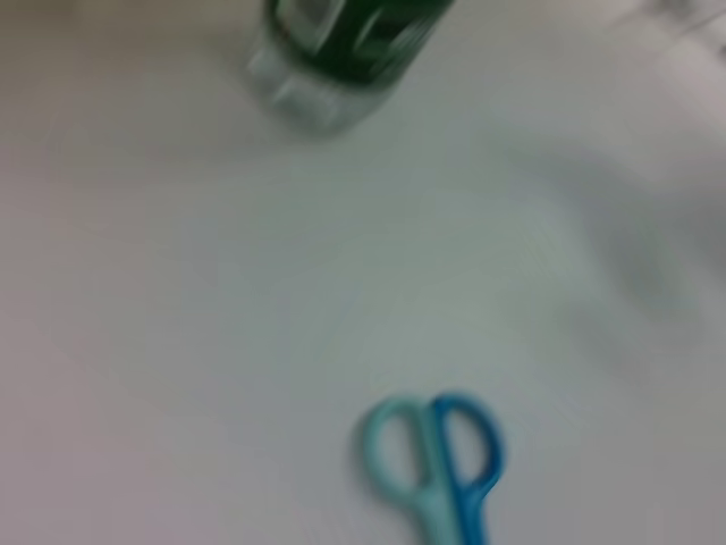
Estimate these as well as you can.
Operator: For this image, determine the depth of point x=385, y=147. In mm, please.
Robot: 290
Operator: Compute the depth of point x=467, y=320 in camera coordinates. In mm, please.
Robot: 267
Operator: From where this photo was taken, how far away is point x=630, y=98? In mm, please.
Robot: 382
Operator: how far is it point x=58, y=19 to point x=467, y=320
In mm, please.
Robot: 186
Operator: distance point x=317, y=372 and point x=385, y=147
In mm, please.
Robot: 108
